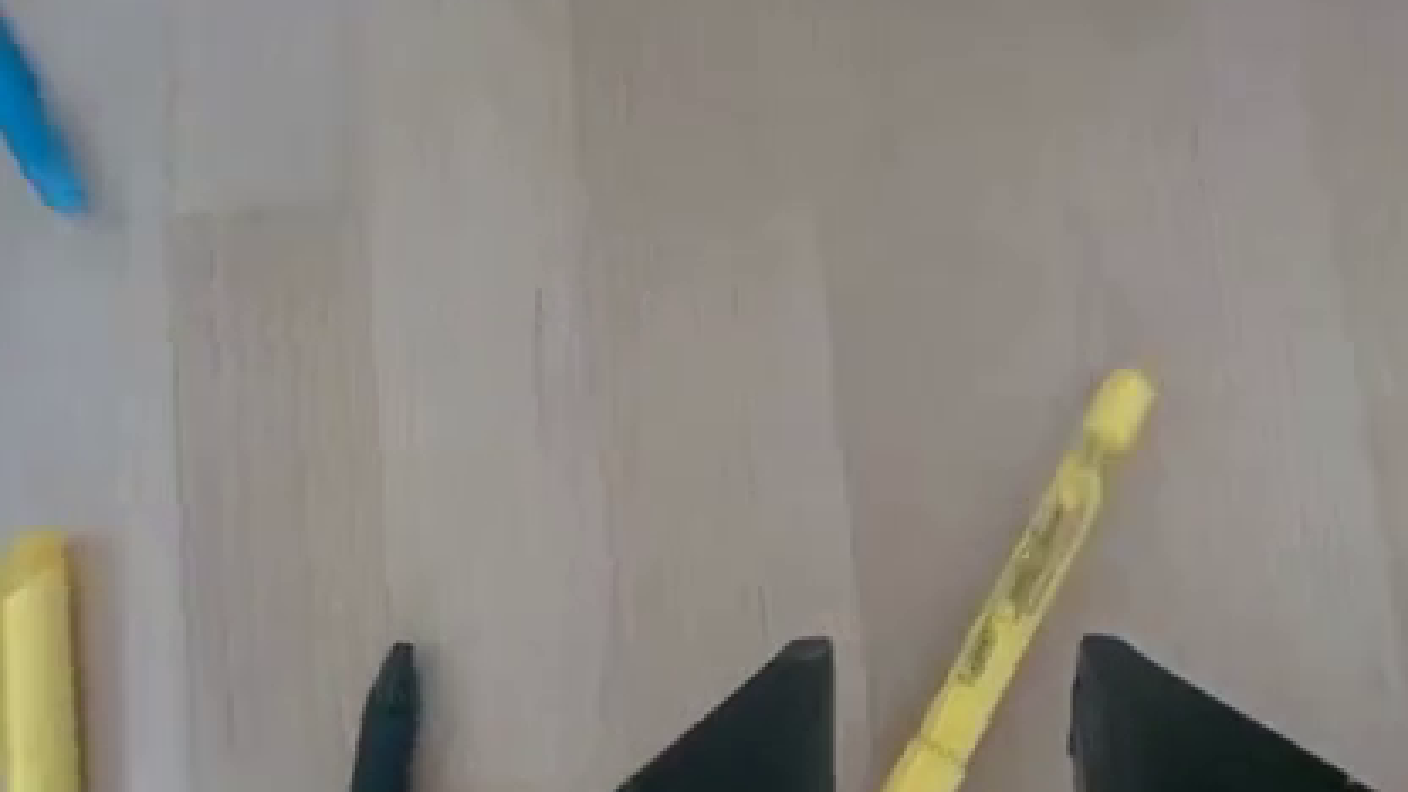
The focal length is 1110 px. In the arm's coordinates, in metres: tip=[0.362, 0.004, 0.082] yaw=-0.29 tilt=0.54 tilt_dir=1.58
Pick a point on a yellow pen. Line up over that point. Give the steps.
Yellow pen: at (28, 597)
Where the gripper would land: (1010, 700)
Error right in the image ≈ -0.197 m
Error up in the image ≈ 0.019 m
Image right, in the arm's axes = (cos(yaw), sin(yaw)) = (cos(-0.29), sin(-0.29)) = (0.958, -0.286)
Image up, in the arm's axes = (-sin(yaw), cos(yaw)) = (0.286, 0.958)
Move = error right * image right + error up * image up = -0.197 * (0.958, -0.286) + 0.019 * (0.286, 0.958) = (-0.183, 0.075) m
Target = tip + move = (0.362, 0.004) + (-0.183, 0.075) = (0.179, 0.079) m
Length of the move = sqrt((-0.183)^2 + 0.075^2) = 0.198 m
Lined up before moving (within 0.02 m)? 0.198 >= 0.02, so no
